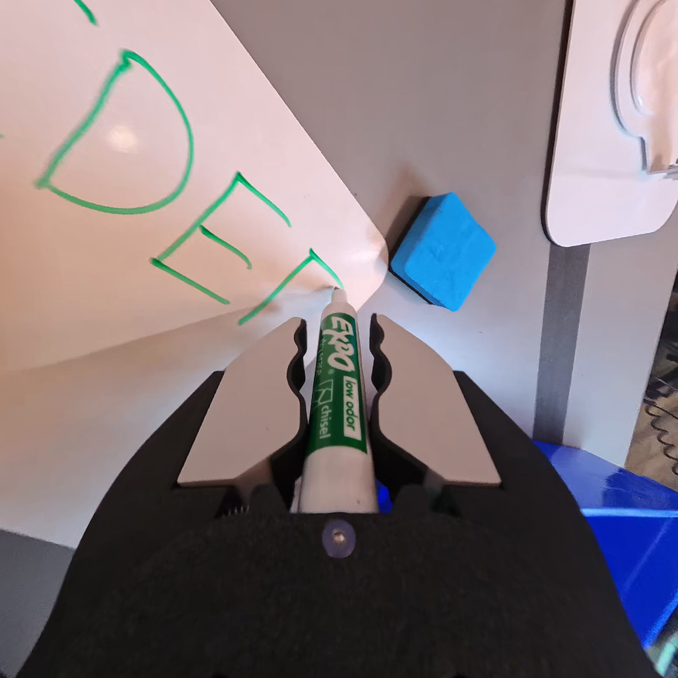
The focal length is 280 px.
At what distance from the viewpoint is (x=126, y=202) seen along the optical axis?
11.7 cm

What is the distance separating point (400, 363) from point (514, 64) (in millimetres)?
196

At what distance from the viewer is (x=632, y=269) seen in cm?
26.4

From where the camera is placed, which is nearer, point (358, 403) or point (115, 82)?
point (358, 403)

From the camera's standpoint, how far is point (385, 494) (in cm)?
19.0

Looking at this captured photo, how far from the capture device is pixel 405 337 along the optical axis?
0.111 metres

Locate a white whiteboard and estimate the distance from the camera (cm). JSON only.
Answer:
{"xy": [128, 330], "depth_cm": 13.0}

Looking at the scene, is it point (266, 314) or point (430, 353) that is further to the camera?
point (266, 314)

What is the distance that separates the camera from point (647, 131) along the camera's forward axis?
0.207 m

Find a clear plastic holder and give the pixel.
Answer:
(605, 147)

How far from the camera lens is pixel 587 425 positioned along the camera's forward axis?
0.316 meters

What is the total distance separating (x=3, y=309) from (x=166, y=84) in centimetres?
10.9

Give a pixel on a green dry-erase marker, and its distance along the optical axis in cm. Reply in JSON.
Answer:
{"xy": [335, 403], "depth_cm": 7.9}

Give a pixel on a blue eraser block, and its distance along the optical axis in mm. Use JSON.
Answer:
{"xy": [444, 249], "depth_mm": 157}

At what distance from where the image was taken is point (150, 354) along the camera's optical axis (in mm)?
136

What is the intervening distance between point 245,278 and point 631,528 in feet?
1.394

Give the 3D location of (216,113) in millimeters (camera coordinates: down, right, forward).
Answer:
(-95, -52, 119)

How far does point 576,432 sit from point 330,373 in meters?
0.355

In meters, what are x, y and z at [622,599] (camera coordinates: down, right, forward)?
(0.251, 0.273, 0.273)

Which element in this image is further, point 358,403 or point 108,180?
point 108,180

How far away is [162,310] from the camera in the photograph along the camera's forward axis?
0.435 ft
